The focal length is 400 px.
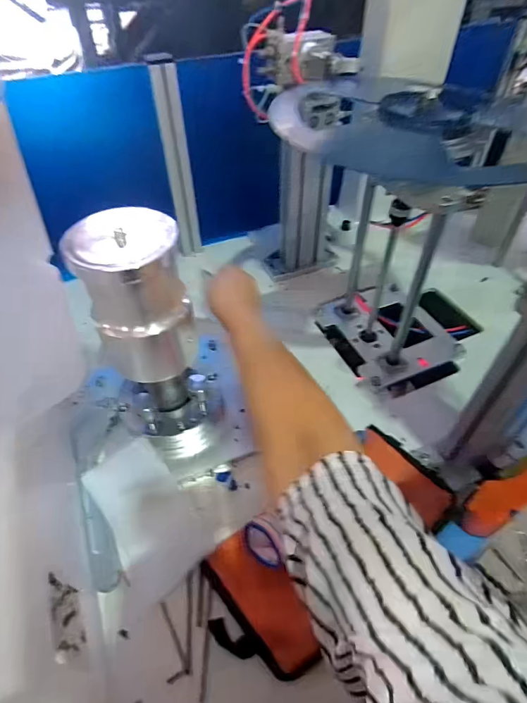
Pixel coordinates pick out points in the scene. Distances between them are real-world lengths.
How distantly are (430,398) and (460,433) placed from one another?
0.143 metres

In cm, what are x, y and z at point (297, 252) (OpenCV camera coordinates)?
(6.5, -18.8, 76.7)

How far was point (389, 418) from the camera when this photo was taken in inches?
22.69

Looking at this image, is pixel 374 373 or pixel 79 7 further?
pixel 79 7

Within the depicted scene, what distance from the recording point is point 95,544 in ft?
1.515

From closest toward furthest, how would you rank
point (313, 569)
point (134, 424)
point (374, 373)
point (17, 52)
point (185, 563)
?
point (313, 569), point (185, 563), point (134, 424), point (374, 373), point (17, 52)

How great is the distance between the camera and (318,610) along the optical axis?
0.805 feet

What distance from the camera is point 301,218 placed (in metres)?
0.722

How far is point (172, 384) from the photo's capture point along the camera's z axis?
53.8cm

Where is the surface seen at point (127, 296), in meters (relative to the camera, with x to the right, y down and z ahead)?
(-0.136, -0.055, 0.403)

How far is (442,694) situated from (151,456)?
1.325ft

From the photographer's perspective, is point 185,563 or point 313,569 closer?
point 313,569

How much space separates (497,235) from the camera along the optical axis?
774 millimetres

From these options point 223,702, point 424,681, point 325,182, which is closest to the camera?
point 424,681

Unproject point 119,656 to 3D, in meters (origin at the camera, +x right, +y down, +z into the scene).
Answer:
(-0.142, 0.301, 0.399)

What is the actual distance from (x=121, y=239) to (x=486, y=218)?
72.1cm

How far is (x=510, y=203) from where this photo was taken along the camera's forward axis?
2.470 feet

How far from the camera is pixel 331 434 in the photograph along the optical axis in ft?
1.069

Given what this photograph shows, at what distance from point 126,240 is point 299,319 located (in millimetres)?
372

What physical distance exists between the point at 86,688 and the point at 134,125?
0.739 metres

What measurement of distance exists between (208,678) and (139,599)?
10.3 cm

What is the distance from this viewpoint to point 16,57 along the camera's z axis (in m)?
1.631

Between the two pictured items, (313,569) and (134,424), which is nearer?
(313,569)
